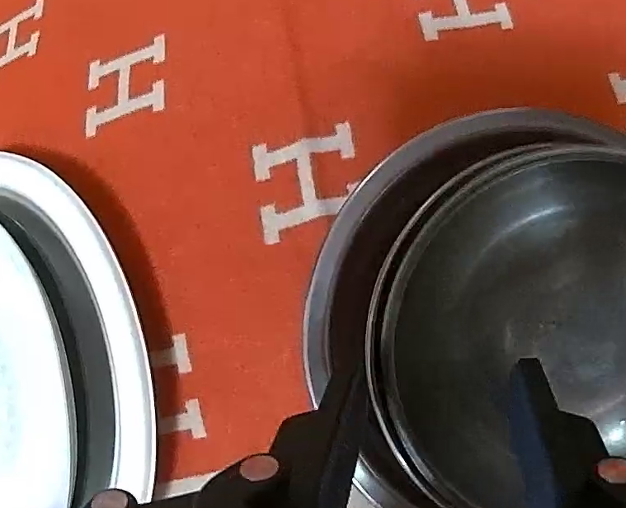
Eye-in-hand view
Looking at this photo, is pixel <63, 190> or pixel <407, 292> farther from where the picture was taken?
pixel <63, 190>

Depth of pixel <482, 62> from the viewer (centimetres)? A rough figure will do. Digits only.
21

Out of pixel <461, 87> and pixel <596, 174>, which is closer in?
pixel <596, 174>

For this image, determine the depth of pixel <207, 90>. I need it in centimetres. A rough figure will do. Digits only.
23

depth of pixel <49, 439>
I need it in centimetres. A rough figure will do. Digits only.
19

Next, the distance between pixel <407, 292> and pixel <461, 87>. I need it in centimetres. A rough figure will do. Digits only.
12

